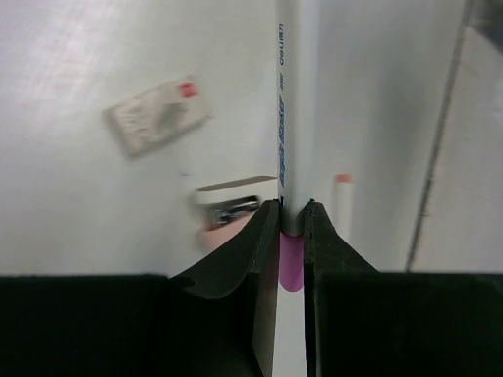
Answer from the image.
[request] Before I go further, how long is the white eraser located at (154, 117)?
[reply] 2.1 in
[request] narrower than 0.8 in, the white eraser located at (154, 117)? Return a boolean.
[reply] false
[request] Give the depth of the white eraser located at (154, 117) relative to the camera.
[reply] 9.0 in
